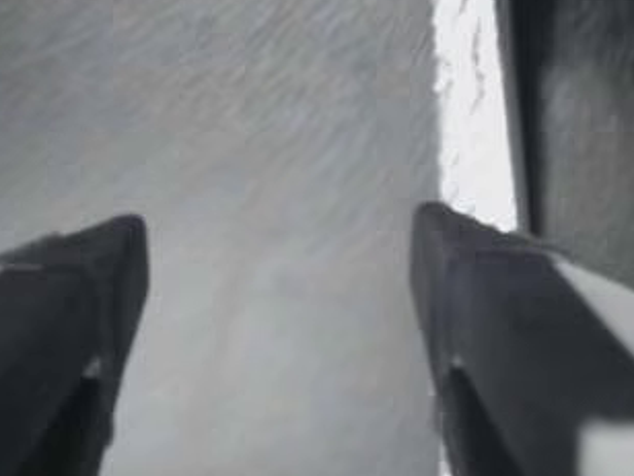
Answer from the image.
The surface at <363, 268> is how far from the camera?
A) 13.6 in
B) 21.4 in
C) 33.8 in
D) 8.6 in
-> D
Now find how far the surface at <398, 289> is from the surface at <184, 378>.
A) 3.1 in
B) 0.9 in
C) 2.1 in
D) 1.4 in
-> C
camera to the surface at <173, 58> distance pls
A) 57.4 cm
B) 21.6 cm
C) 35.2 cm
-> B
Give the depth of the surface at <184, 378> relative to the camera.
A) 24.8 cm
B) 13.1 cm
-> A
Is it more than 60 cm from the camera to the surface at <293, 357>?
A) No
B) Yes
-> A
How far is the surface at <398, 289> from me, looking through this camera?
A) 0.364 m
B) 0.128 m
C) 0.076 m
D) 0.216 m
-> D
